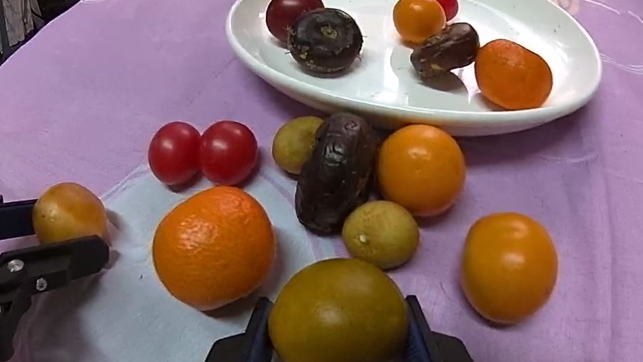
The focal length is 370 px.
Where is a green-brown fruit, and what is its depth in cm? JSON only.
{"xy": [339, 320], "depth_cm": 9.3}
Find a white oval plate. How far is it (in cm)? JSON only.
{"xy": [544, 31], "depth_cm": 23.3}
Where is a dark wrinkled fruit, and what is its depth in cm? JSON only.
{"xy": [336, 177], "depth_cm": 12.6}
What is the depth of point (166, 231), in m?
0.11
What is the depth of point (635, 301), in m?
0.12
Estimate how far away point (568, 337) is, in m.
0.11
